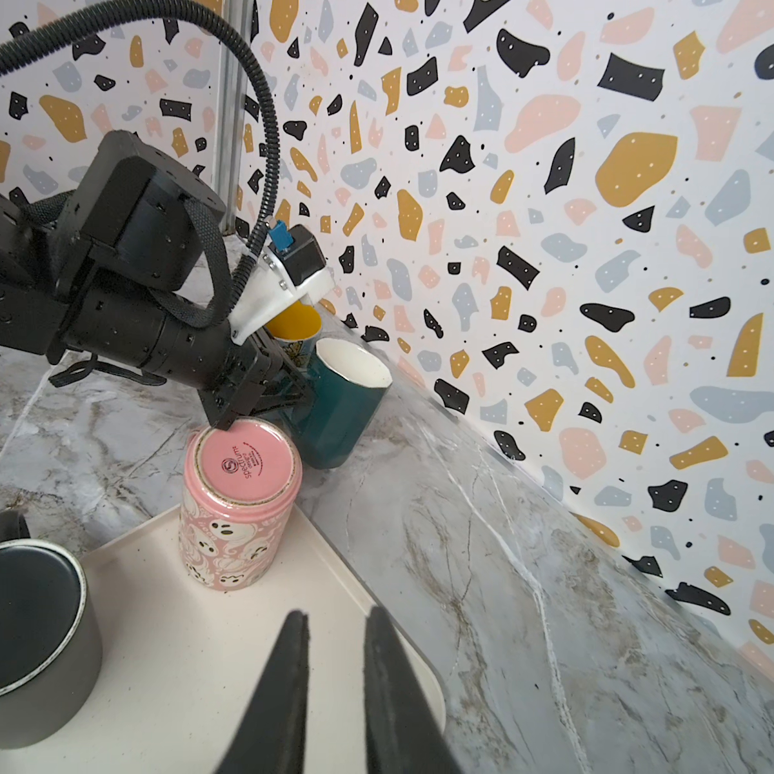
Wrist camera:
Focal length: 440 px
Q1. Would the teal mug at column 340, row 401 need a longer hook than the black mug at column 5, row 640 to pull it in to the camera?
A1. Yes

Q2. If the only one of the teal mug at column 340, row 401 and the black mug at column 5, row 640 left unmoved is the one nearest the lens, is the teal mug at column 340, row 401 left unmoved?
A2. No

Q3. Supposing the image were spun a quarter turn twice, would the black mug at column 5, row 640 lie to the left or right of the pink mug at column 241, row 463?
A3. Right

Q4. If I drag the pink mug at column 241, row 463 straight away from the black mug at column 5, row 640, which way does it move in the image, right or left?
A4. Right

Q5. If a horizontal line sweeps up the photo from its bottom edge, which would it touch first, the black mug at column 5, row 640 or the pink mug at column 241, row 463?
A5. The black mug

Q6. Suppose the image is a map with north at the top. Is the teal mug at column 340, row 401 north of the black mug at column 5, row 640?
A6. Yes

